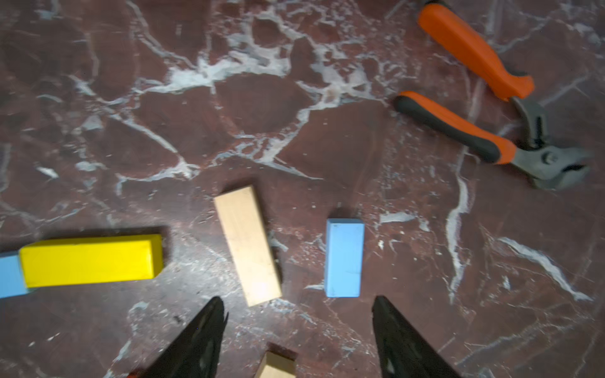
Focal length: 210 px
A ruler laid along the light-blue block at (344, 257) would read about six centimetres.
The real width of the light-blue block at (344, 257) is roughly three centimetres.
